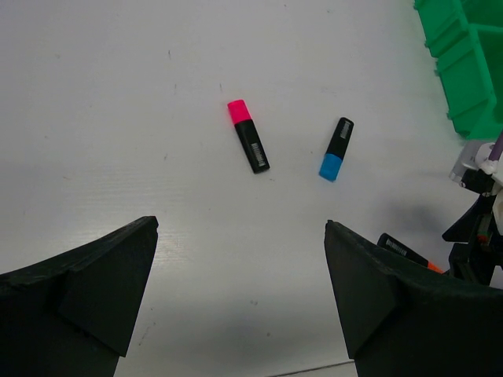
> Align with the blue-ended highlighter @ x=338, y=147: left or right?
right
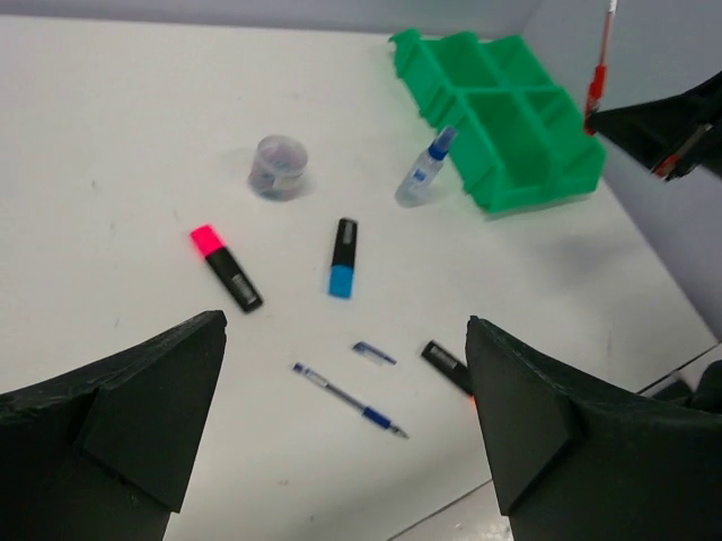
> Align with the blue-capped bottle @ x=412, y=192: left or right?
right
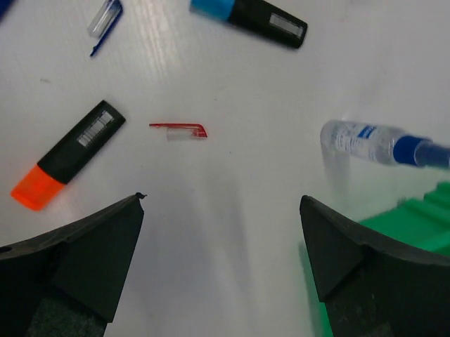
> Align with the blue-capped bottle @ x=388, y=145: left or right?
right
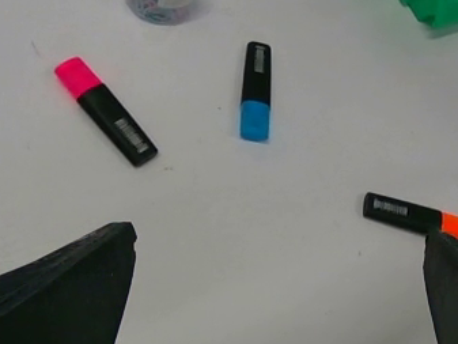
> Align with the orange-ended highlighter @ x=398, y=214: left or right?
right
